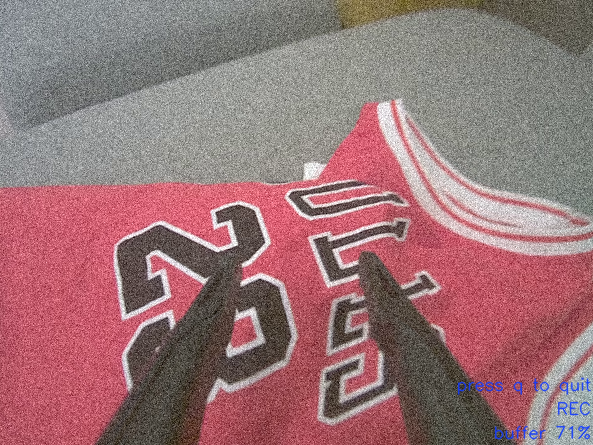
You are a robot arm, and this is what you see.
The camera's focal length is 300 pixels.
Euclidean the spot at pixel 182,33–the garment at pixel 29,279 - 424 mm
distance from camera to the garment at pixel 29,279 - 160 mm
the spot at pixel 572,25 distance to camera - 553 mm
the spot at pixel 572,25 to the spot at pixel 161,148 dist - 774 mm
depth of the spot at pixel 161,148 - 247 mm
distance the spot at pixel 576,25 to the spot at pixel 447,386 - 841 mm
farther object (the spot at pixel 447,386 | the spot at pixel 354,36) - the spot at pixel 354,36
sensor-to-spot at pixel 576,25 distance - 567 mm
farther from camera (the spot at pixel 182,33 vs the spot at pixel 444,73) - the spot at pixel 182,33
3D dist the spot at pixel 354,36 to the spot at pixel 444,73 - 133 mm
